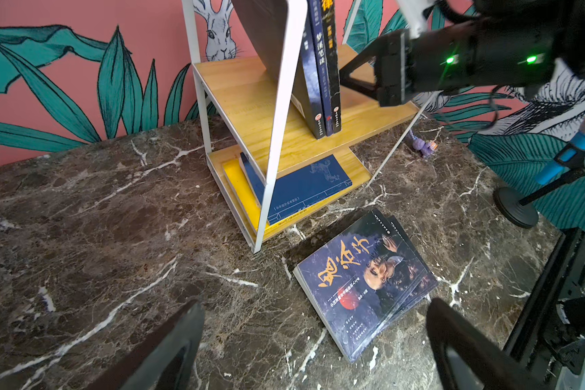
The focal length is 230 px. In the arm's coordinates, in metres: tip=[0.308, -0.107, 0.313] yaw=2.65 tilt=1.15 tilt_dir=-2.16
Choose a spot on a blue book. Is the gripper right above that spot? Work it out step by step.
Blue book: pixel (320, 180)
Where the gripper would land: (270, 354)
Gap right in the picture ~ 0.064 m
Gap up in the picture ~ 0.255 m
Picture right, in the arm's axes = (cos(yaw), sin(yaw)) = (cos(2.65), sin(2.65)) = (-0.882, 0.472)
Picture up, in the arm's axes = (-sin(yaw), cos(yaw)) = (-0.472, -0.882)
Move = gap right * picture right + gap up * picture up = 0.064 * (-0.882, 0.472) + 0.255 * (-0.472, -0.882) = (-0.177, -0.195) m
Target = tip + move = (0.308, -0.107) + (-0.177, -0.195) = (0.131, -0.302) m
Distance to move = sqrt((-0.177)**2 + (-0.195)**2) = 0.263 m
Lined up (within 0.02 m)? 0.263 >= 0.02, so no
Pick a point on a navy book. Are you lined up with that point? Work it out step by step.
Navy book: pixel (358, 278)
Where the gripper would land: (270, 354)
Gap right in the picture ~ 0.137 m
Gap up in the picture ~ 0.100 m
Picture right, in the arm's axes = (cos(yaw), sin(yaw)) = (cos(2.65), sin(2.65)) = (-0.882, 0.472)
Picture up, in the arm's axes = (-sin(yaw), cos(yaw)) = (-0.472, -0.882)
Move = gap right * picture right + gap up * picture up = 0.137 * (-0.882, 0.472) + 0.100 * (-0.472, -0.882) = (-0.168, -0.024) m
Target = tip + move = (0.308, -0.107) + (-0.168, -0.024) = (0.140, -0.131) m
Distance to move = sqrt((-0.168)**2 + (-0.024)**2) = 0.170 m
Lined up (within 0.02 m)? 0.170 >= 0.02, so no
